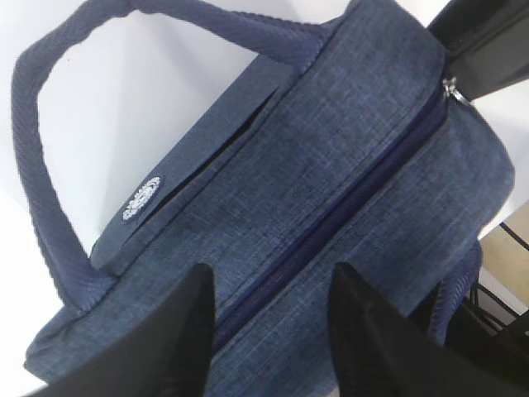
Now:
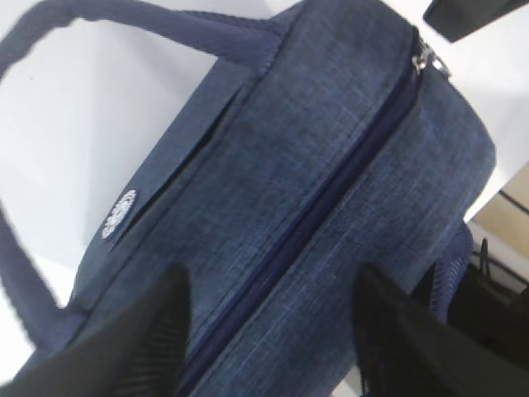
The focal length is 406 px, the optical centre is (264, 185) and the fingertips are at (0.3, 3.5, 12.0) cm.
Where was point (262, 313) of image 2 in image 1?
[277, 304]
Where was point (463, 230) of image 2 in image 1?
[476, 247]
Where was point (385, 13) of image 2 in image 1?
[422, 32]
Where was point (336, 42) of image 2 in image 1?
[375, 51]
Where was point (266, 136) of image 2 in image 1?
[300, 131]
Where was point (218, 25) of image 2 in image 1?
[265, 25]
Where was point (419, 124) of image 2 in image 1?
[448, 140]
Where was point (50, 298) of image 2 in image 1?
[86, 259]
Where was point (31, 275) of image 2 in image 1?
[70, 236]
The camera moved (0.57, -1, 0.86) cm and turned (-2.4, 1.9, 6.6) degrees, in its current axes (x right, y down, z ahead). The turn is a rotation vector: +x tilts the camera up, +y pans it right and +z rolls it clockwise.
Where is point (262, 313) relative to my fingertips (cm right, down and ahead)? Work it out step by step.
In image 1: (277, 304)
Lens distortion: small
Corrected for the turn = (277, 304) rotated by (2.4, -1.9, -6.6) degrees = (276, 284)
Disparity in y = 284 − 313 = -29 px
Pixels from centre = 284 − 185 = 99 px
Depth = (focal length × move down − pixels from centre × move ahead) ÷ disparity = (406 × (-1) − 99 × 0.86) ÷ (-29) = (-406 − 85.14) ÷ (-29) = -491.14 ÷ (-29) = 16.9 cm
Right of the camera = (x − centre x) × depth ÷ focal length = (262 − 264) × 16.9 ÷ 406 = -0.1 cm
Down from the camera = (y − centre y) × depth ÷ focal length = (313 − 185) × 16.9 ÷ 406 = 5.3 cm
From the fingertips = (right, down, depth) − fingertips = (-0.1, 5.3, 16.9) − (0.3, 3.5, 12.0) = (-0.4, 1.8, 4.9) cm
Would the fingertips close on that exact spot? no
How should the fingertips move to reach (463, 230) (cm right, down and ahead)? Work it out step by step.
In image 1: (476, 247)
Lens distortion: small
Corrected for the turn = (476, 247) rotated by (2.4, -1.9, -6.6) degrees = (463, 205)
Disparity in y = 205 − 230 = -25 px
Pixels from centre = 205 − 185 = 20 px
Depth = (focal length × move down − pixels from centre × move ahead) ÷ disparity = (406 × (-1) − 20 × 0.86) ÷ (-25) = (-406 − 17.2) ÷ (-25) = -423.2 ÷ (-25) = 16.9 cm
Right of the camera = (x − centre x) × depth ÷ focal length = (463 − 264) × 16.9 ÷ 406 = 8.3 cm
Down from the camera = (y − centre y) × depth ÷ focal length = (230 − 185) × 16.9 ÷ 406 = 1.9 cm
From the fingertips = (right, down, depth) − fingertips = (8.3, 1.9, 16.9) − (0.3, 3.5, 12.0) = (8.0, -1.6, 4.9) cm
Would the fingertips close on that exact spot? no
